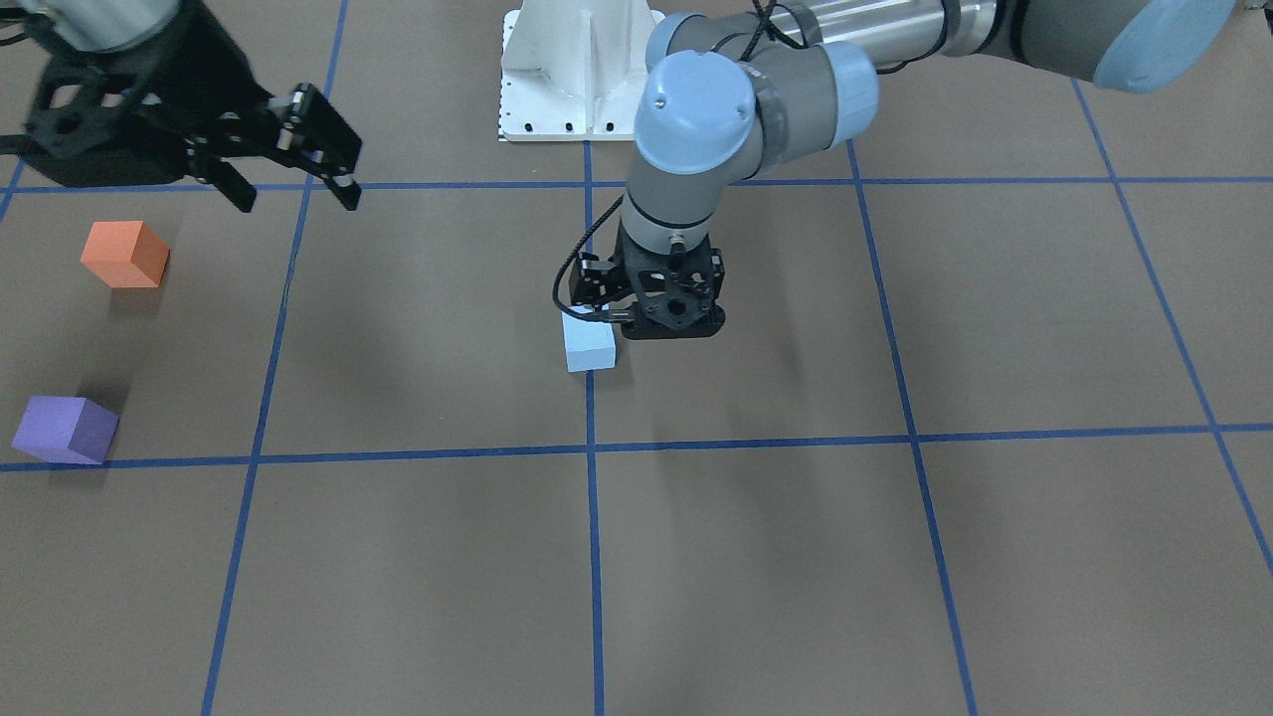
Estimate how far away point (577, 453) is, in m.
0.831
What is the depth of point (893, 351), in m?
0.911
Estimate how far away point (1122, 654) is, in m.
0.761
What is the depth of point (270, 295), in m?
0.899
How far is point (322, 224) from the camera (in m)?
0.946
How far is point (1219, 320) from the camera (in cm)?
95.8
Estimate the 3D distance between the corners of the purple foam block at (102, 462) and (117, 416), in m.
0.056
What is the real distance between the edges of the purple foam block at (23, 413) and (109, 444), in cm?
8.6
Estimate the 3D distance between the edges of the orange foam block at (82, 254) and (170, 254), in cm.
9.1
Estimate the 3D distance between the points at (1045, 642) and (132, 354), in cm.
113.3
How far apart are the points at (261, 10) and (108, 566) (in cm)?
87.2
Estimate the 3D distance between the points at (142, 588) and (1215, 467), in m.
1.273
